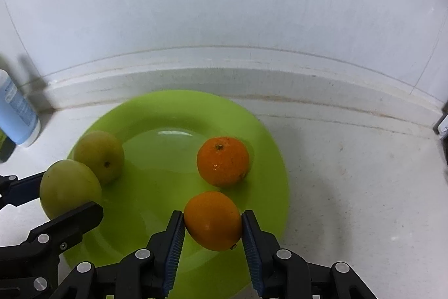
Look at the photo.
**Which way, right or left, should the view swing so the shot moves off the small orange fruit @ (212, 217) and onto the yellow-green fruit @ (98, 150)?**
left

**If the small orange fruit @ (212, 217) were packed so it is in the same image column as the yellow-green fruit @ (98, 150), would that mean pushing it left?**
yes

